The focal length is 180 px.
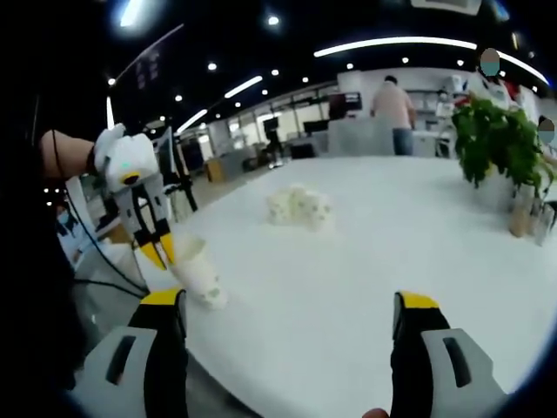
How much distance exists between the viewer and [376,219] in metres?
0.406

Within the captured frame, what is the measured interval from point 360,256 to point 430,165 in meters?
0.749

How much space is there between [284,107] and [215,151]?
2680 millimetres

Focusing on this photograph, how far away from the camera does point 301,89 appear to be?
15.876ft

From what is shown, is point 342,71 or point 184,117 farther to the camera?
point 184,117

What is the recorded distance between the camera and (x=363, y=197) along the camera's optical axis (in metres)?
0.533

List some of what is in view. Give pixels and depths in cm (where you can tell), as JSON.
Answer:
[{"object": "big white table", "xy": [348, 261], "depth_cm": 30.5}, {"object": "green plant", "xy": [496, 139]}, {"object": "paper cup", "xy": [199, 273], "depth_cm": 22.5}]

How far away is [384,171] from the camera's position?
71.8 cm

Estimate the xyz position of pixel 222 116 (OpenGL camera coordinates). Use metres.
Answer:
(-2.206, 3.230, -5.357)

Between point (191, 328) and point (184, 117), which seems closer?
point (191, 328)

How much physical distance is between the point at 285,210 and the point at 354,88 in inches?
202.44

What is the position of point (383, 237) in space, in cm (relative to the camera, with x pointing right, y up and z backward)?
(19.3, -5.1, -33.8)

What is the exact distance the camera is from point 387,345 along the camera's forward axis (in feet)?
0.491

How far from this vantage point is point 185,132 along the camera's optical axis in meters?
5.147

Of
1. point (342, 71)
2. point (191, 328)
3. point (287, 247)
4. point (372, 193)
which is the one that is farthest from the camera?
point (342, 71)

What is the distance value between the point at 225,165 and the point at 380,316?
5758 mm

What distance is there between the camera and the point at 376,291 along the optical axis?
0.230 metres

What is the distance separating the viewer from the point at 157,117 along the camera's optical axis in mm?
3949
